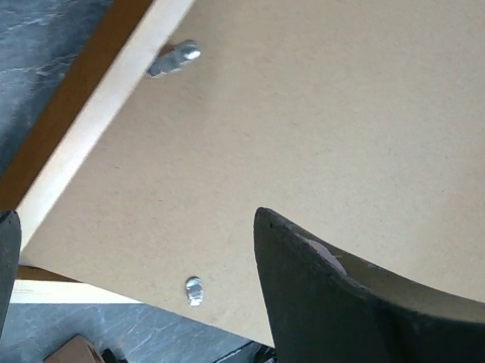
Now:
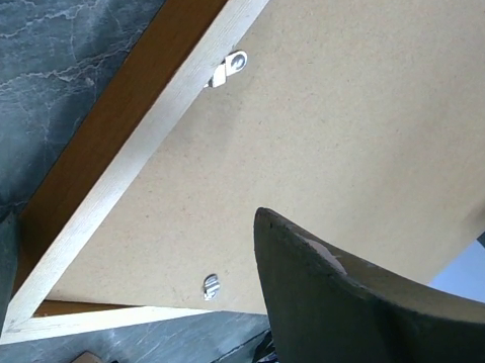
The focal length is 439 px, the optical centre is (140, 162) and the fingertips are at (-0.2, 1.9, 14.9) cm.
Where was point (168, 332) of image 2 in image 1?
[158, 323]
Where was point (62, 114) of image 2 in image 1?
[41, 103]
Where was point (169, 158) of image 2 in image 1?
[133, 136]
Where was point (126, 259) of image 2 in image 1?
[98, 236]
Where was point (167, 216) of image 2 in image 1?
[137, 198]
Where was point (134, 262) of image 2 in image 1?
[107, 242]
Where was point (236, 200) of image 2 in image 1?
[209, 195]
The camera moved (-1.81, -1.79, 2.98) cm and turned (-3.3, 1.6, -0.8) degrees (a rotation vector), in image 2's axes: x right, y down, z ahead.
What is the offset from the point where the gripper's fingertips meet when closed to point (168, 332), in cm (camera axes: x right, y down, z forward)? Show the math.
In image 1: (158, 323)
Lens distortion: small
Corrected for the turn = (158, 323) rotated by (3.3, -1.6, 0.8) degrees = (143, 295)
Parallax in y = 295 - 332 = -37 px
Pixels from centre = 295 - 162 = 133 px
Depth = (focal length * move down - pixels from centre * move ahead) / parallax = (439 * (-1.79) - 133 * 2.98) / (-37) = (-785.81 - 396.34) / (-37) = -1182.15 / (-37) = 32.0 cm
Right of the camera = (x - centre x) * depth / focal length = (168 - 140) * 32.0 / 439 = 2.0 cm
Down from the camera = (y - centre y) * depth / focal length = (332 - 162) * 32.0 / 439 = 12.4 cm
From the fingertips = (right, down, depth) - fingertips = (2.0, 12.4, 32.0) - (-0.2, 1.9, 14.9) = (2.2, 10.5, 17.1) cm
Between the fingers? no
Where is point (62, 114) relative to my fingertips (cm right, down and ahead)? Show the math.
In image 1: (41, 103)
Lens distortion: small
Corrected for the turn = (41, 103) rotated by (3.3, -1.6, 0.8) degrees = (28, 75)
Parallax in y = 75 - 114 = -39 px
Pixels from centre = 75 - 162 = -87 px
Depth = (focal length * move down - pixels from centre * move ahead) / parallax = (439 * (-1.79) - (-87) * 2.98) / (-39) = (-785.81 - (-259.26)) / (-39) = -526.55 / (-39) = 13.5 cm
Right of the camera = (x - centre x) * depth / focal length = (62 - 140) * 13.5 / 439 = -2.4 cm
Down from the camera = (y - centre y) * depth / focal length = (114 - 162) * 13.5 / 439 = -1.5 cm
From the fingertips = (right, down, depth) - fingertips = (-2.4, -1.5, 13.5) - (-0.2, 1.9, 14.9) = (-2.2, -3.4, -1.4) cm
Between the fingers? no
